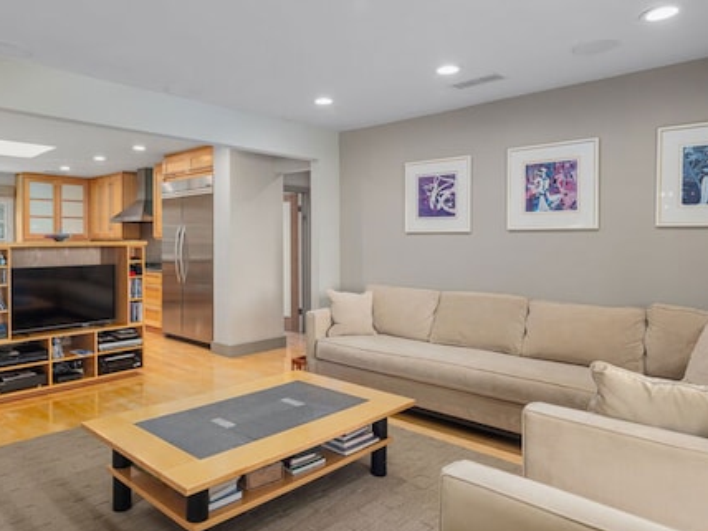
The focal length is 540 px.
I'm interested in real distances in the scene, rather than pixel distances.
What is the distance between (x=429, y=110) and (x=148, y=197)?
15.6 feet

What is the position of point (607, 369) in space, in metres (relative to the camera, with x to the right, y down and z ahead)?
(0.92, 0.39, 2.04)

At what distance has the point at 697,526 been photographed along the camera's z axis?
171 cm

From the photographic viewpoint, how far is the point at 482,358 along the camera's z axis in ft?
12.8

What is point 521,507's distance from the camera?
4.30 ft

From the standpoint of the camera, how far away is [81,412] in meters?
3.83

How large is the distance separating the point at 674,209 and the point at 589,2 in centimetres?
167

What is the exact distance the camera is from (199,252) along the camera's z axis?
6274mm

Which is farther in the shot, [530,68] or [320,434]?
[530,68]

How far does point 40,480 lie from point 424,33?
3265mm

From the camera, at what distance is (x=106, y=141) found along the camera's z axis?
5.89 meters

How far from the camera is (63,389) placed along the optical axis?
4.37 meters

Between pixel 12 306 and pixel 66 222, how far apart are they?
5.31m

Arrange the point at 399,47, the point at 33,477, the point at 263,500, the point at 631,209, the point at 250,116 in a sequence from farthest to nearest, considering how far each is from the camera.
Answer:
the point at 250,116, the point at 631,209, the point at 399,47, the point at 33,477, the point at 263,500

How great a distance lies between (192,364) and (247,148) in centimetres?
226

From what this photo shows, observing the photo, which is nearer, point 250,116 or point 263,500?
point 263,500

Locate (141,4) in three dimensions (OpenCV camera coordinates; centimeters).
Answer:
(-108, -132, 275)

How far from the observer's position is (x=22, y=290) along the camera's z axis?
4.18 meters

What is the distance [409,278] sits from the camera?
5.26 meters

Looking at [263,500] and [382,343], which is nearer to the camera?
[263,500]

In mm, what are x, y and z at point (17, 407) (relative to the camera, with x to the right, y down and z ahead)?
(-2589, 1092, 3886)

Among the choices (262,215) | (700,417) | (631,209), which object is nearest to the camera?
(700,417)

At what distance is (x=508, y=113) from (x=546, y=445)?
3.33 metres
